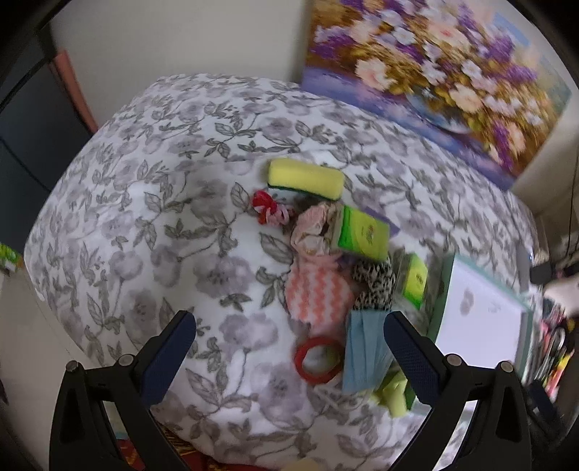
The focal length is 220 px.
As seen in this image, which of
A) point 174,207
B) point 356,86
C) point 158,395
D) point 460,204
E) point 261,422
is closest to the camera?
point 158,395

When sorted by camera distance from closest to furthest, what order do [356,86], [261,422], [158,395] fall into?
[158,395], [261,422], [356,86]

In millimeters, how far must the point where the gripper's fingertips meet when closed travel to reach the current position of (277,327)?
126

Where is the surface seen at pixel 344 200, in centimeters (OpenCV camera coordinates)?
(8.0, -7.0, 30.9)

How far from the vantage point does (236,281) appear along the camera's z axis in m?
0.26

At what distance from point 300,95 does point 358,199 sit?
0.965 ft

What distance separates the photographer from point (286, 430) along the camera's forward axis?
197mm

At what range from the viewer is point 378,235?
0.23 metres

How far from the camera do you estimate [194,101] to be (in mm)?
396

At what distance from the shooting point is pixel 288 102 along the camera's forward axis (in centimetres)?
39.3

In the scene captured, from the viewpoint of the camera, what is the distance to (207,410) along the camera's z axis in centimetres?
20.0

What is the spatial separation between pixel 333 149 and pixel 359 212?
0.579 feet

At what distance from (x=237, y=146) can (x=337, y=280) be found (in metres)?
0.27

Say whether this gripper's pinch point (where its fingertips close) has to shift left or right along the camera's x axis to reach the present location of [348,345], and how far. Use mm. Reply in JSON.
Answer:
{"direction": "right", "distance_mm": 61}

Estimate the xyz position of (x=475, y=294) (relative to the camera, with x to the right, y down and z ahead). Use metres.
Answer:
(0.305, 0.074, 0.261)

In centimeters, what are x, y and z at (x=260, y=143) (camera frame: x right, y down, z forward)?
(-4.8, -17.8, 34.4)

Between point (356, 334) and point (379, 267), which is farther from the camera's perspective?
point (379, 267)

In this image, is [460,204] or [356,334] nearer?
[356,334]

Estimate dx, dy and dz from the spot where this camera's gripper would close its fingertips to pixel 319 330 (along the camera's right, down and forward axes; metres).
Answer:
(0.035, 0.055, 0.103)

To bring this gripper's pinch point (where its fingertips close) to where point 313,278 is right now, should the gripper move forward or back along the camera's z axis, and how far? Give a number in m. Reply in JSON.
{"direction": "forward", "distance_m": 0.109}

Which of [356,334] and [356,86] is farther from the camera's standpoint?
[356,86]

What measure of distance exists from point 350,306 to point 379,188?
7.70 inches

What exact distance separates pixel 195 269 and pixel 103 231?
198 mm

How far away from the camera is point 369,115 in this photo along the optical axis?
39.3 centimetres

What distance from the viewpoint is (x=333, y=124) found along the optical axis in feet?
1.22

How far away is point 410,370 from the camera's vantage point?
74 mm

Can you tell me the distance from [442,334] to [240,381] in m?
0.27
